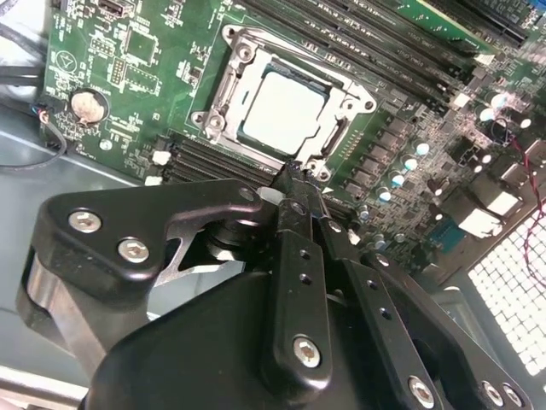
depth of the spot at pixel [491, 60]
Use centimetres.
About 19.3 cm.
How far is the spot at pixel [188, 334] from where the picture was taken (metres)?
The camera is 0.064 m from the spot at pixel [188, 334].
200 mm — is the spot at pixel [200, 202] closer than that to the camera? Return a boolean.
True
